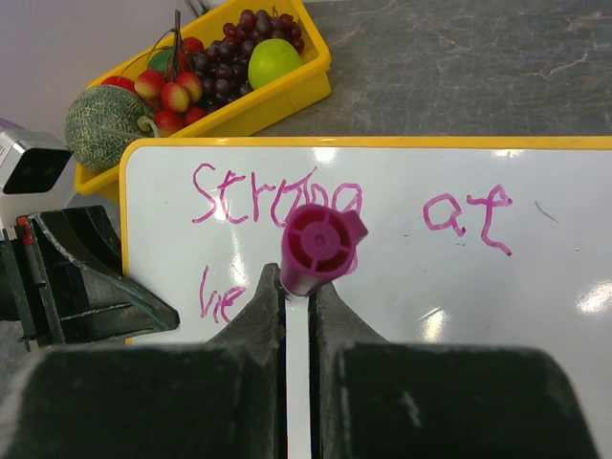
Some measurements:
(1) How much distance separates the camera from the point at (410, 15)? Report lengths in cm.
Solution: Approx. 50.2 centimetres.
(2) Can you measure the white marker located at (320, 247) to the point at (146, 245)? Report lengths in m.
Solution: Approx. 0.235 metres.
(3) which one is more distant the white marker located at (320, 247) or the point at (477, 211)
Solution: The point at (477, 211).
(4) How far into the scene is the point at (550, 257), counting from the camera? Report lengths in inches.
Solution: Approx. 6.6 inches.
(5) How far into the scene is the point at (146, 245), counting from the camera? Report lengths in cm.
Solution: Approx. 27.2 centimetres.
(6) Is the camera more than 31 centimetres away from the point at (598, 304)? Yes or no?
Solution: No.
